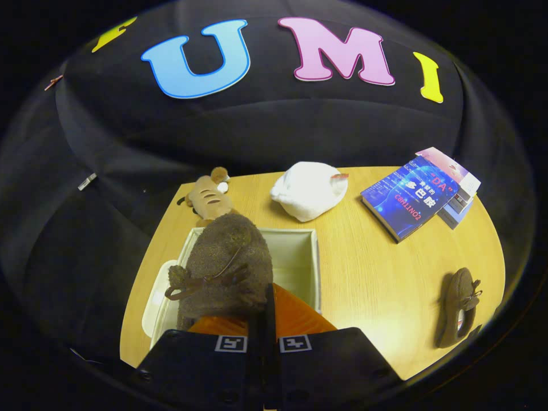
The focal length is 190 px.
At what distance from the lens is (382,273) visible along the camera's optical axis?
31.9 cm

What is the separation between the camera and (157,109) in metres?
0.443

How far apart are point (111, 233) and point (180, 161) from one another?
47.2cm

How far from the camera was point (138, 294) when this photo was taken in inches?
15.31

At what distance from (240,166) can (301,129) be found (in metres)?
0.262

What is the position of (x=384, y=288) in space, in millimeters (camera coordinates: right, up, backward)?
(227, -188, -295)

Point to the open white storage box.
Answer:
[308, 257]

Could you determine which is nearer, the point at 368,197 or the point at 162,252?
the point at 368,197

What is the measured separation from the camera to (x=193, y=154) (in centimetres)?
60.9

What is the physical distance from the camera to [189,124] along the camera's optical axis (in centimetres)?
51.1

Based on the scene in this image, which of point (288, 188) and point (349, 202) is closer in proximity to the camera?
point (288, 188)

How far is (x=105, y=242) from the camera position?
20.65 inches

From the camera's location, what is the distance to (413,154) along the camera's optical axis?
60.9 cm

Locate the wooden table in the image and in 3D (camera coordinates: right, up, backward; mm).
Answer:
(379,268), at (224, -148, -328)

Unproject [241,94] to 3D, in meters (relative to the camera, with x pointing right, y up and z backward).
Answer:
(-0.089, 0.370, -0.446)

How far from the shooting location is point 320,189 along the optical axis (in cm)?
38.0

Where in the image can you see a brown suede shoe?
(228, 262)

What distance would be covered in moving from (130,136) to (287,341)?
0.793m

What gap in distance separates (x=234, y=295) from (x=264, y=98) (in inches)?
21.80

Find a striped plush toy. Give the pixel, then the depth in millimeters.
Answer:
(206, 197), 494 millimeters

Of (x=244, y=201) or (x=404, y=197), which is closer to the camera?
(x=404, y=197)
